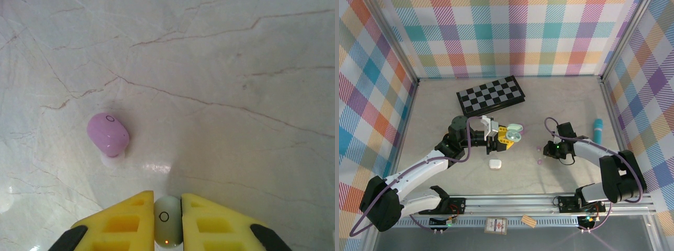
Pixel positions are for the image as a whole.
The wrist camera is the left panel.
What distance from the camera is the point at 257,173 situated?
7.7cm

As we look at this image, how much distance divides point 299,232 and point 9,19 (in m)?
0.185

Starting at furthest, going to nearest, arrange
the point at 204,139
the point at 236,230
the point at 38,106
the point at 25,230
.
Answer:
the point at 25,230
the point at 38,106
the point at 204,139
the point at 236,230

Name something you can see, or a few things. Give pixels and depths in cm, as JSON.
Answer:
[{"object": "lilac earbud", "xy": [108, 133], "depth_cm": 9.3}, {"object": "table", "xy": [235, 78], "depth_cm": 7.3}, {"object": "mint-green earbud", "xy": [167, 215], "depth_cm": 8.5}]

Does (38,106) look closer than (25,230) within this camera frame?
Yes

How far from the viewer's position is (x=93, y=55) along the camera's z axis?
10.0 cm

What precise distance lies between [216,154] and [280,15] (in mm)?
52

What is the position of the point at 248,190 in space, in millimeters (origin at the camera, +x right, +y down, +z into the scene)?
(33, 25, 81)

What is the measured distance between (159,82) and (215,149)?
0.120ft

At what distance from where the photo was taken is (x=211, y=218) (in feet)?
0.230

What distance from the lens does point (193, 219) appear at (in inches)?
2.63

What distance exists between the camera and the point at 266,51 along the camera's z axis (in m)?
0.066

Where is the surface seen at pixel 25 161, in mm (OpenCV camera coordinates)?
(-110, 28, 160)

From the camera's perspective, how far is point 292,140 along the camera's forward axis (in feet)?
0.227

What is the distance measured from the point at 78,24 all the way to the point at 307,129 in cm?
10.8

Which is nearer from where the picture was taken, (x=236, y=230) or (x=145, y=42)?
(x=236, y=230)

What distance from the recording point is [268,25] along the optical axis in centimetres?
6.4

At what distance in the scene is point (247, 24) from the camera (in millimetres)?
67
